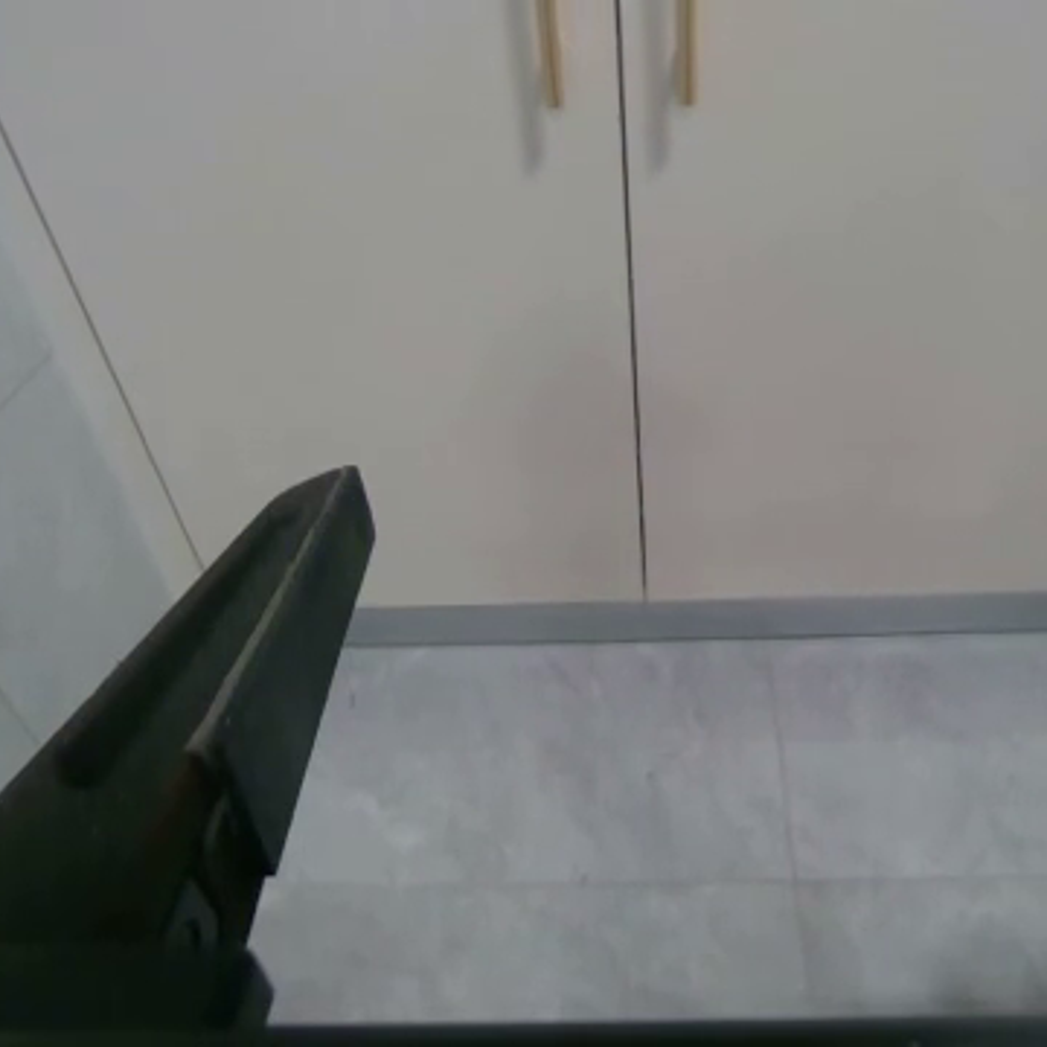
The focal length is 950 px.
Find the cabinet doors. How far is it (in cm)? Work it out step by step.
Position in the image: (597, 263)
Edge pixels: (88, 305), (626, 290)
Apparent span = sqrt((626 - 88)^2 + (305 - 290)^2) = 538 px
Real span: about 38.4 cm
Distance from the camera = focal length * real span / apparent span = 950 * 38.4 / 538 = 67.8 cm
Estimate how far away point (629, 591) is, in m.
0.871
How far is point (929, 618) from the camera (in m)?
0.973
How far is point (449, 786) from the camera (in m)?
0.861
